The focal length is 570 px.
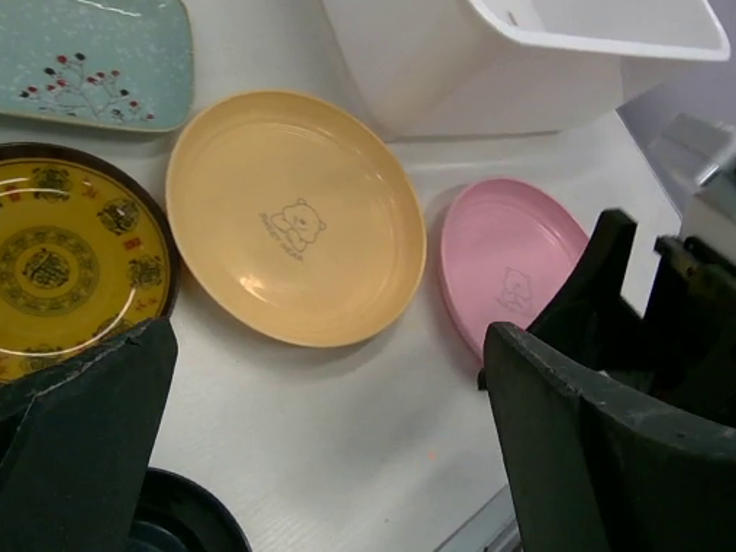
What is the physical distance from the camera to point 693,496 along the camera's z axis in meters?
0.06

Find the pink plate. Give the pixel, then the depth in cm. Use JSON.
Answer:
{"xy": [510, 264], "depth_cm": 52.6}

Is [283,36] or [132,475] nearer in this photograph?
[132,475]

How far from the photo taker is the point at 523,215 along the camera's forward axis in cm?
56.0

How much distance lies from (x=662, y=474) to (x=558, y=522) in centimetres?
3.8

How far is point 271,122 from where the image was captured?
43.0 cm

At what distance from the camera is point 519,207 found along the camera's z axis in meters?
0.56

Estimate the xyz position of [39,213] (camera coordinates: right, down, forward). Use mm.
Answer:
(-196, -37, 330)

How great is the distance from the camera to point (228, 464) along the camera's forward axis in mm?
340

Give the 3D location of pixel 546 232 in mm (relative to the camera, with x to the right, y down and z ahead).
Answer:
(177, -43, 569)

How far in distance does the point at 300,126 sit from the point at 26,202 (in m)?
0.20

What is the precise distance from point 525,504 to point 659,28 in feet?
1.94

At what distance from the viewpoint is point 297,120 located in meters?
0.44

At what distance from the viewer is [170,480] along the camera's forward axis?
12.06 inches

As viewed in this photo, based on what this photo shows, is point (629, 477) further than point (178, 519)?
No

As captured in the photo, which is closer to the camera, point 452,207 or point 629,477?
point 629,477

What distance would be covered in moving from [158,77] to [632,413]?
39.5 centimetres

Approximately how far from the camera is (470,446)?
433mm
